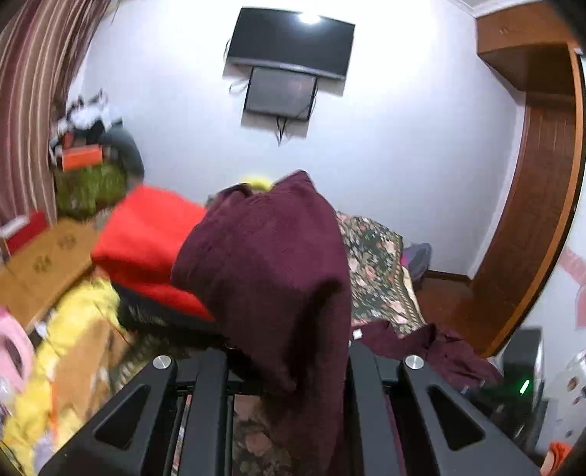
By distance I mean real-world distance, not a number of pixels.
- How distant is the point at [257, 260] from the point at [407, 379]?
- 6.1cm
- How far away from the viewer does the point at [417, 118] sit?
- 128.2cm
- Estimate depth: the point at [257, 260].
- 6.9cm
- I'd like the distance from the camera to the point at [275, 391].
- 7.3cm
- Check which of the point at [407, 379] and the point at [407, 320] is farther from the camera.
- The point at [407, 320]
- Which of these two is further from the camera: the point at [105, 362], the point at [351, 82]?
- The point at [351, 82]
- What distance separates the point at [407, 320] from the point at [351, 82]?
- 134.1cm
